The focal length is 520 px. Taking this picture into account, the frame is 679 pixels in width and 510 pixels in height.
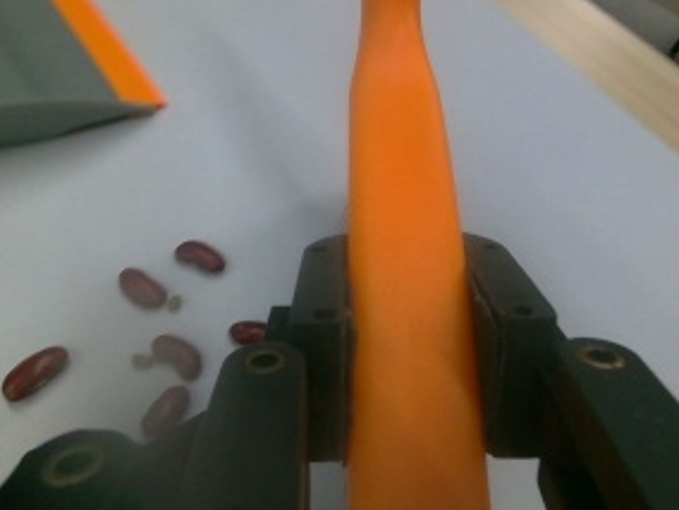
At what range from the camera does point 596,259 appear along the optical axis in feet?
0.630

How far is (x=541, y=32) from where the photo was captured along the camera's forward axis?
29.8 cm

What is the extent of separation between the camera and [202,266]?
0.552ft

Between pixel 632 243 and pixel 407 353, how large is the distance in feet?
0.519

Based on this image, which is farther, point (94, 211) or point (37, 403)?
point (94, 211)

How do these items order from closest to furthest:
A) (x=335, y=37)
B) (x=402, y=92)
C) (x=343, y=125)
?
(x=402, y=92) → (x=343, y=125) → (x=335, y=37)

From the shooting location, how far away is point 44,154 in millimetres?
185

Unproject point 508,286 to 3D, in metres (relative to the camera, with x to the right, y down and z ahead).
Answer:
(0.027, 0.005, 0.082)

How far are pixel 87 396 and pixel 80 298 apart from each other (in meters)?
0.031

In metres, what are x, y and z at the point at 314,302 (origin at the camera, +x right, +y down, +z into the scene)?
(-0.004, 0.007, 0.081)

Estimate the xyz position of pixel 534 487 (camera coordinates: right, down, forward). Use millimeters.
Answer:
(54, 65, 144)

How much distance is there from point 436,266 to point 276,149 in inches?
5.14

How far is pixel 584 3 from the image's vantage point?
32.9 centimetres

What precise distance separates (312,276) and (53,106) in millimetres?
137

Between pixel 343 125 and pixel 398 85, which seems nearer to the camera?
pixel 398 85

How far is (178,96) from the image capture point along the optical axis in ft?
0.688

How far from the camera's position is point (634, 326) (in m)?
0.178

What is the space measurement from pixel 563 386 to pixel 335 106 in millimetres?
174

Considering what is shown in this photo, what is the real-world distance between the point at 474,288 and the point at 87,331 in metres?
0.119

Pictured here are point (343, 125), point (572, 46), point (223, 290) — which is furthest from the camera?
point (572, 46)

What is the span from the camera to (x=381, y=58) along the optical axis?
0.097 m

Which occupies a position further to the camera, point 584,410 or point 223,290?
point 223,290

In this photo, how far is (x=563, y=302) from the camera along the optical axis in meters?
0.180
